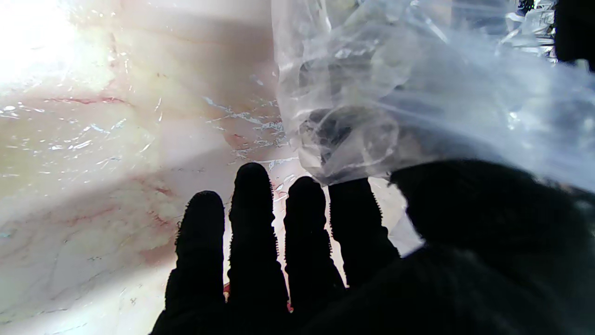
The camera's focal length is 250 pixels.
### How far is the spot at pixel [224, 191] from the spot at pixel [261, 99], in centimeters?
about 9.5 cm

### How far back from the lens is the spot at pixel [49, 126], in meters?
about 0.135 m

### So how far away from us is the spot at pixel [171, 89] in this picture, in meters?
about 0.181 m

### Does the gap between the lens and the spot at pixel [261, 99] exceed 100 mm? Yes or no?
yes

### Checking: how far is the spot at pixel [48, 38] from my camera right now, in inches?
about 5.1 in

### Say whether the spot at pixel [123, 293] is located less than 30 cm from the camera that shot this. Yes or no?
yes

